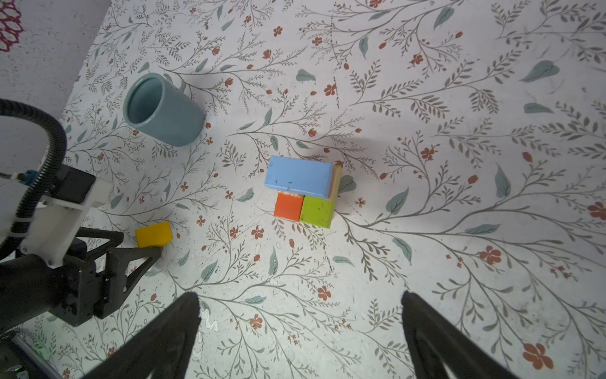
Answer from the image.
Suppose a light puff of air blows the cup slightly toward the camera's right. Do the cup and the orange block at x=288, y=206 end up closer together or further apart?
Closer together.
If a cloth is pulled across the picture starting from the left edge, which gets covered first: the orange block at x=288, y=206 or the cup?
The cup.
